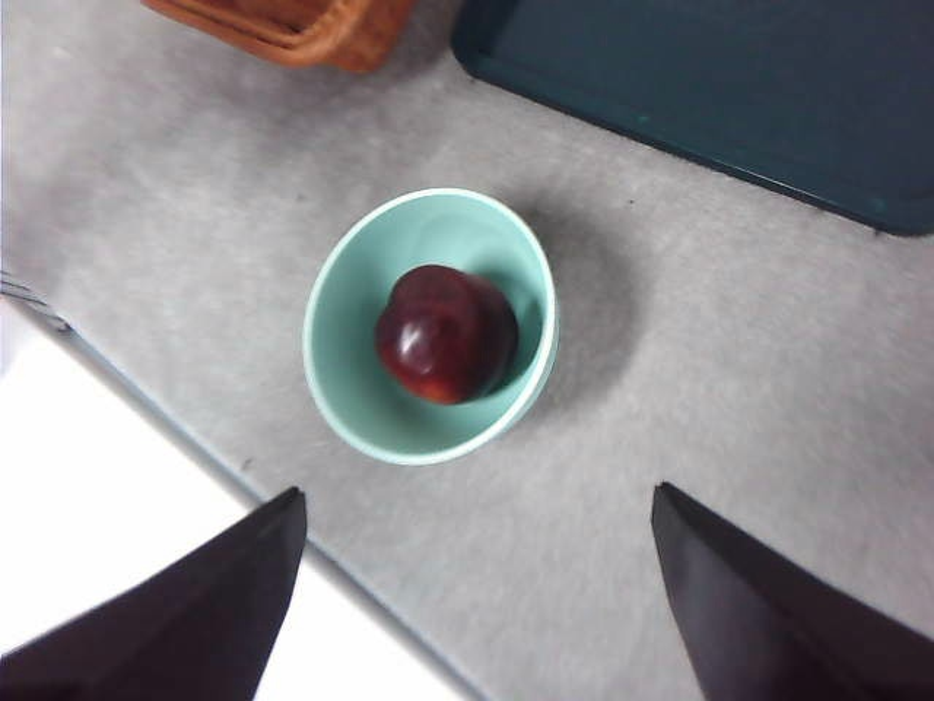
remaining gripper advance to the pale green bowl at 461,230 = 210 mm
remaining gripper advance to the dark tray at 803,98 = 203 mm
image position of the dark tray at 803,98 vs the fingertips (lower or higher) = higher
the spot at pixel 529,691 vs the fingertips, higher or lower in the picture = lower
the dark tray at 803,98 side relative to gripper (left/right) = right
